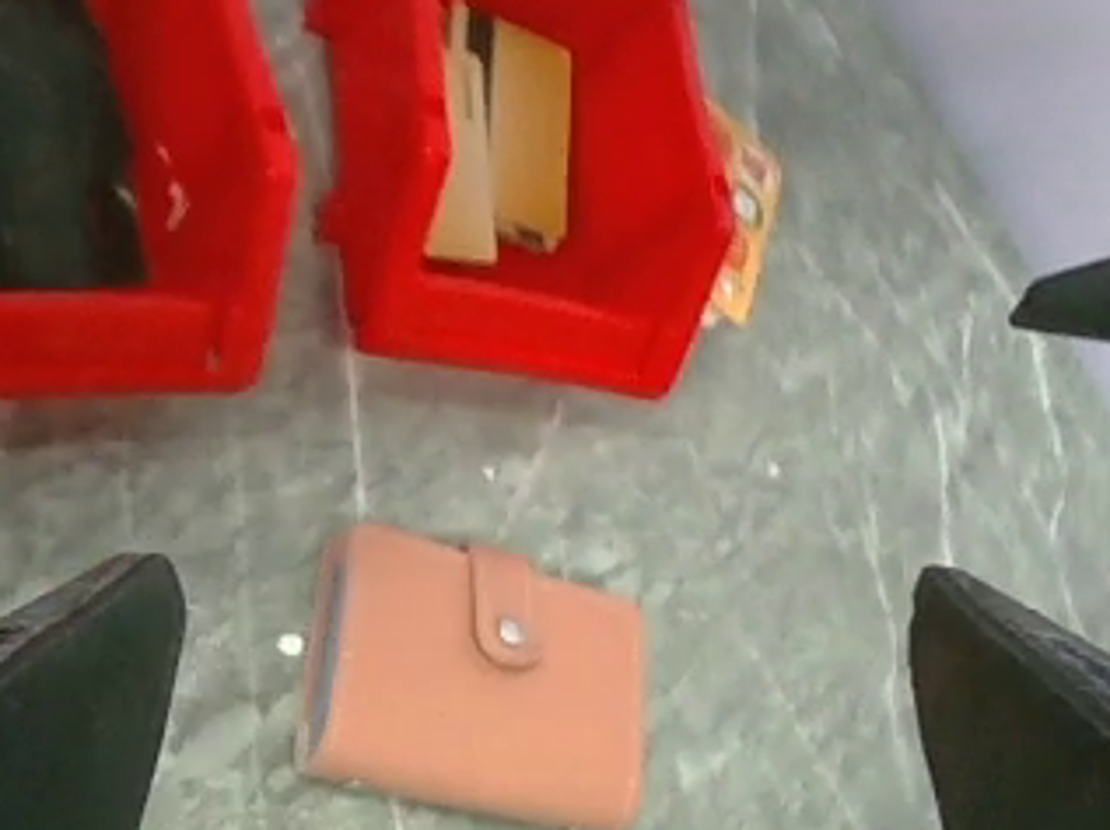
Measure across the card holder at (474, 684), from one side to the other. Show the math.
True span ≈ 7.8 cm
Edge pixels: (458, 805), (505, 551)
Apparent span = √((505 − 458)² + (805 − 551)²) = 258 px
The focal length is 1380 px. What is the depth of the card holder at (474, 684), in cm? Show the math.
Distance = focal length × true span / apparent span = 1380 × 7.8 / 258 = 41.7 cm
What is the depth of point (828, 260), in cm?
62.2
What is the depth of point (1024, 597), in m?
0.602
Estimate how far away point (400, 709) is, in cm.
38.7
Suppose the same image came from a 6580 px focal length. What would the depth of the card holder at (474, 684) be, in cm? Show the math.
Distance = focal length × true span / apparent span = 6580 × 7.8 / 258 = 198.9 cm
